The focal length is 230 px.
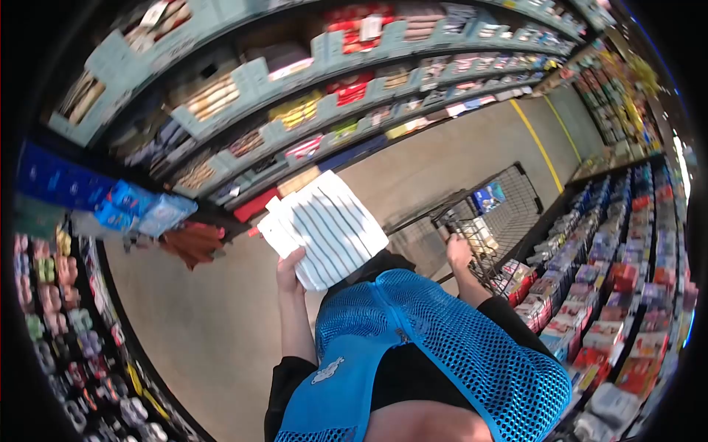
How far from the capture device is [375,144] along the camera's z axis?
1409mm

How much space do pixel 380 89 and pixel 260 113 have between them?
47.3 cm

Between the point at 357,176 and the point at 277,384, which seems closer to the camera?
the point at 277,384

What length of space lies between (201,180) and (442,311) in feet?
2.672

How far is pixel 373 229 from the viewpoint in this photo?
0.408 meters

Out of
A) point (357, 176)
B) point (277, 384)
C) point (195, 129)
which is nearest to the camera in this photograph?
point (277, 384)

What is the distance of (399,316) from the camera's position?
34.9cm

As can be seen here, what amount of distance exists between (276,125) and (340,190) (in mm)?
431

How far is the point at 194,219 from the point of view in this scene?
0.871 metres

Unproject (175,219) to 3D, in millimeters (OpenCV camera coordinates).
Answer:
(-586, -31, 549)

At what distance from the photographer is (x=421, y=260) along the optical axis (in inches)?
61.78

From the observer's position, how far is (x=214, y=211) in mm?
996

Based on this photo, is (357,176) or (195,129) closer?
(195,129)

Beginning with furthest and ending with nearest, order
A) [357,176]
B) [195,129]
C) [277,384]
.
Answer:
1. [357,176]
2. [195,129]
3. [277,384]

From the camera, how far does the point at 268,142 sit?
71.9cm

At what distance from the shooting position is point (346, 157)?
1.367m

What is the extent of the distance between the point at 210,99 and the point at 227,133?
0.518 ft

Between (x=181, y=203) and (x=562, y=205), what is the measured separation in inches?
123.43

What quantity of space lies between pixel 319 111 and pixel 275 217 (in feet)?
1.686

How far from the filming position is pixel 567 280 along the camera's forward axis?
90.2cm

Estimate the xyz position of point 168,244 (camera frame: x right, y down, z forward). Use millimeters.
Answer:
(-878, 72, 769)

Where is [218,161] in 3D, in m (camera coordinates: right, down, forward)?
(-0.472, -0.230, 0.634)
